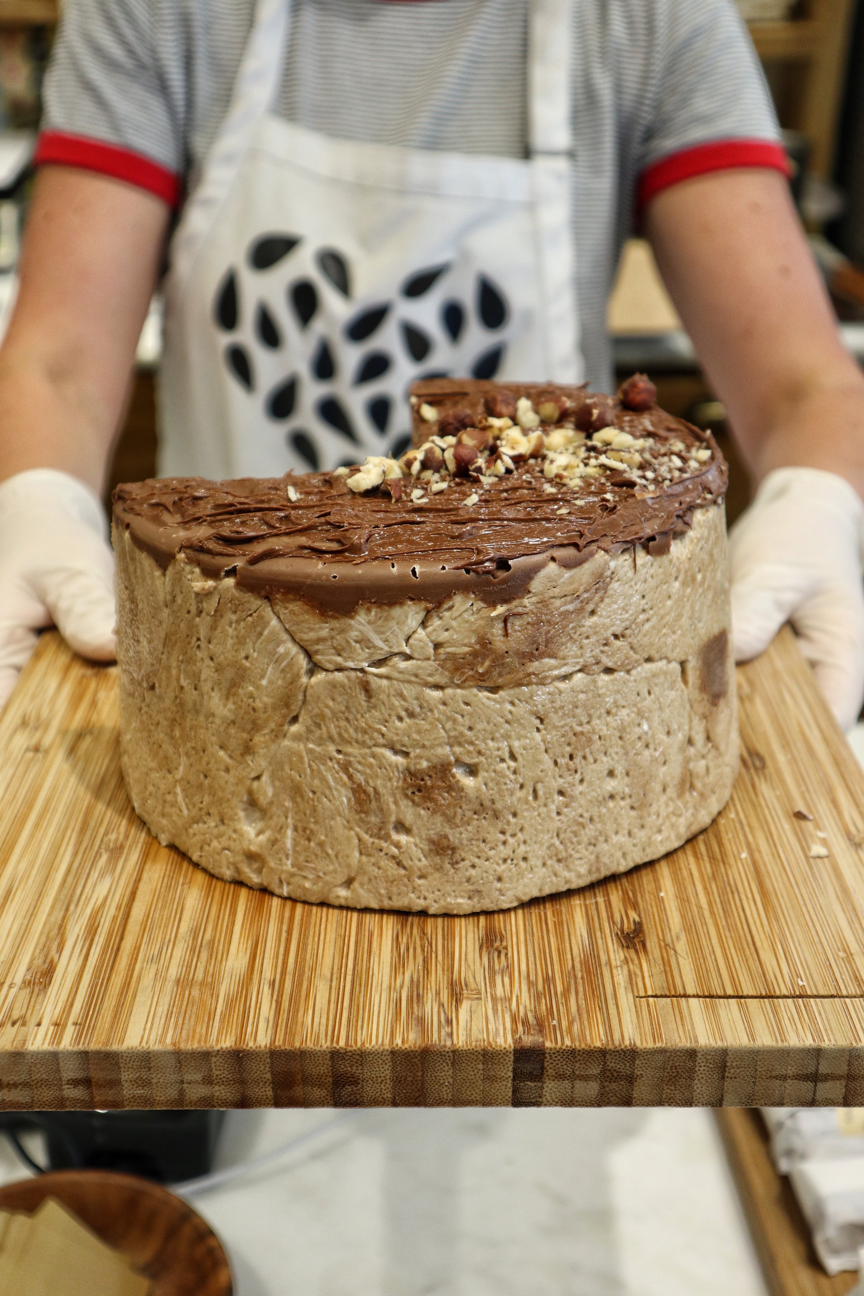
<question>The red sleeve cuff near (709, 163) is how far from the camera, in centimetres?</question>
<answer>Roughly 177.8 centimetres.</answer>
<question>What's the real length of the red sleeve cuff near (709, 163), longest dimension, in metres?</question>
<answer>Roughly 0.150 metres.</answer>
